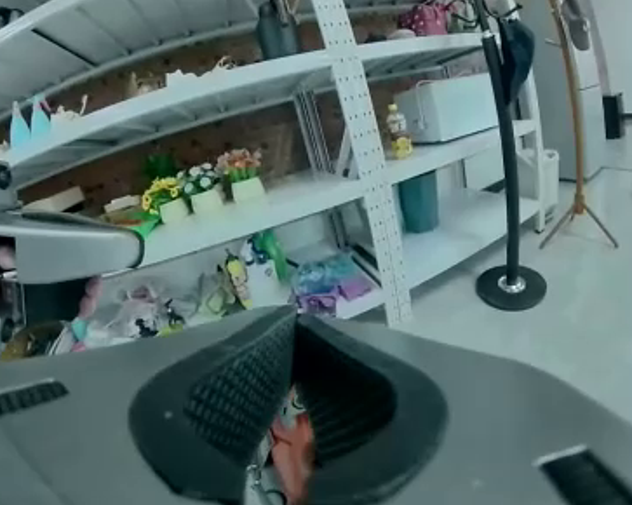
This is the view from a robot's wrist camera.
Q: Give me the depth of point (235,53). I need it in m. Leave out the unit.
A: 1.046
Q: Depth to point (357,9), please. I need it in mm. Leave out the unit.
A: 1032
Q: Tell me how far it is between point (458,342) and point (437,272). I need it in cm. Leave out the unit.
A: 28.3
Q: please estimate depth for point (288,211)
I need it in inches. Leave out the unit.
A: 30.8
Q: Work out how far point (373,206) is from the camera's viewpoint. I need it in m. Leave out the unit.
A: 0.849
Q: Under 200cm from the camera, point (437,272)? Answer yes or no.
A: Yes
